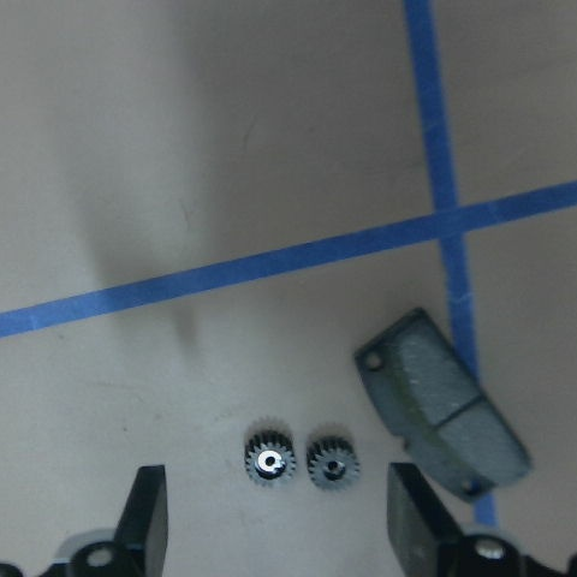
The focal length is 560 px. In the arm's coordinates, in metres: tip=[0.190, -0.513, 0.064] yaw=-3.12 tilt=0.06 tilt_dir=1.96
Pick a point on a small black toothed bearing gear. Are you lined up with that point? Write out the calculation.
Small black toothed bearing gear: at (271, 462)
Spot straight below the gripper: (259, 397)
Offset right in the picture ≈ 0.003 m
Offset up in the picture ≈ -0.029 m
Picture right, in the arm's axes = (cos(yaw), sin(yaw)) = (cos(-3.12), sin(-3.12)) = (-1.000, -0.022)
Picture up, in the arm's axes = (-sin(yaw), cos(yaw)) = (0.022, -1.000)
Move = offset right · picture right + offset up · picture up = 0.003 · (-1.000, -0.022) + (-0.029) · (0.022, -1.000) = (-0.004, 0.029) m
Target = tip + move = (0.190, -0.513) + (-0.004, 0.029) = (0.186, -0.484) m
Distance to move = √((-0.004)² + 0.029²) = 0.029 m
Lined up (within 0.02 m)? 0.029 ≥ 0.02, so no
